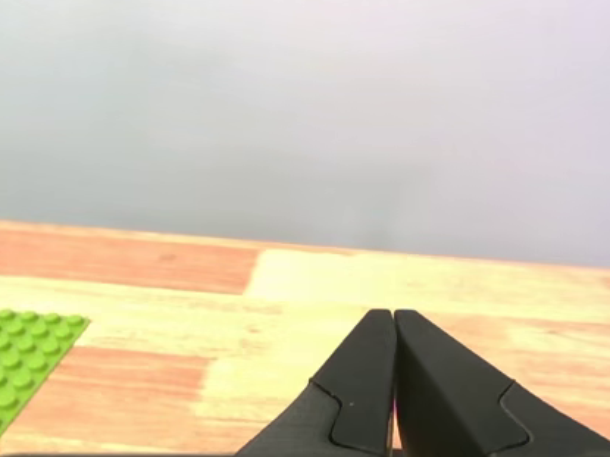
1. the depth at pixel [8, 84]? In inches, please. Number only.
41.3
2. how far is it pixel [400, 250] to pixel [521, 328]
In inches, please. Number only.
26.7
3. Give me the depth of pixel [274, 181]. In inches, please. Number only.
42.3
4. Given pixel [521, 328] and pixel [285, 74], return the one farther from the camera.
pixel [285, 74]
5. Camera-to-pixel [243, 96] range? In inches, please. Number only.
39.8
6. Which is farther from the spot the photo was taken from, pixel [331, 253] or pixel [400, 250]?
pixel [400, 250]
